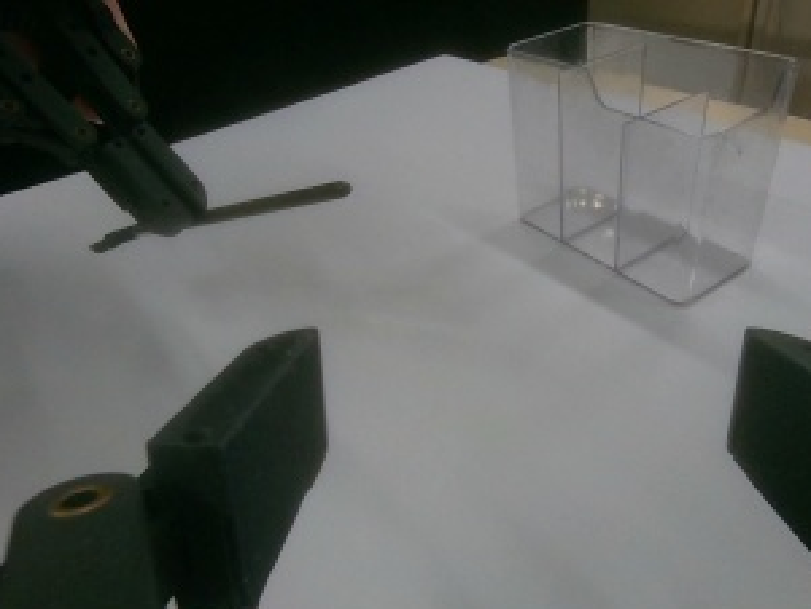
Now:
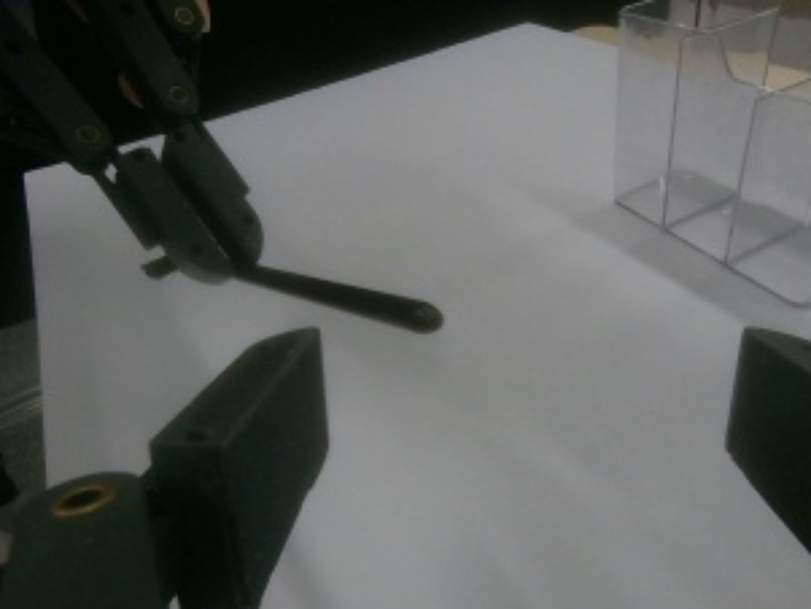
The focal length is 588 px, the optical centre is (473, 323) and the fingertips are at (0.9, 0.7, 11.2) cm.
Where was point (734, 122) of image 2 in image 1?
[608, 144]
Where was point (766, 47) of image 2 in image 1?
[637, 76]
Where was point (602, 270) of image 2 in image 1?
[509, 282]
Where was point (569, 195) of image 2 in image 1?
[479, 214]
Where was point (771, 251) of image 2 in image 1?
[657, 257]
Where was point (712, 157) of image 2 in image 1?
[596, 175]
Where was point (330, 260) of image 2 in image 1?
[263, 279]
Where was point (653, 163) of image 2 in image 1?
[548, 182]
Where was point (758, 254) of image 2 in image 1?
[646, 260]
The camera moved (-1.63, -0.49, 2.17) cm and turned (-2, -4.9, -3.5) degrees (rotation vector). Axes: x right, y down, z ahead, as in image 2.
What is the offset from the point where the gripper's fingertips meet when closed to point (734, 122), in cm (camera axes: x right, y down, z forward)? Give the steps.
Same point in image 1: (608, 144)
Lens distortion: small
With the camera's turn undone = (608, 144) rotated by (2, 4.9, 3.5) degrees = (676, 127)
Shift in x = 676 - 734 = -58 px
Pixels from centre = 676 - 473 = 203 px
Depth = (focal length * move right - pixels from centre * move ahead) / shift = (588 * (-1.63) - 203 * 2.17) / (-58) = (-958.44 - 440.51) / (-58) = -1398.95 / (-58) = 24.1 cm
Right of the camera = (x - centre x) * depth / focal length = (734 - 473) * 24.1 / 588 = 10.7 cm
Down from the camera = (y - centre y) * depth / focal length = (122 - 323) * 24.1 / 588 = -8.2 cm
Offset = (right, down, depth) - fingertips = (10.7, -8.2, 24.1) - (0.9, 0.7, 11.2) = (9.8, -8.9, 12.9) cm
Between the fingers? no
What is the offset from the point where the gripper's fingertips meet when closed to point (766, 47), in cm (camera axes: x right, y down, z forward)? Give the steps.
Same point in image 1: (637, 76)
Lens distortion: small
With the camera's turn undone = (637, 76) rotated by (2, 4.9, 3.5) degrees = (712, 56)
Shift in x = 712 - 766 = -54 px
Pixels from centre = 712 - 473 = 239 px
Depth = (focal length * move right - pixels from centre * move ahead) / shift = (588 * (-1.63) - 239 * 2.17) / (-54) = (-958.44 - 518.63) / (-54) = -1477.07 / (-54) = 27.4 cm
Right of the camera: about 13.8 cm
Down from the camera: about -13.0 cm
Offset = (right, down, depth) - fingertips = (13.8, -13.0, 27.4) - (0.9, 0.7, 11.2) = (12.9, -13.7, 16.2) cm
Between the fingers? no
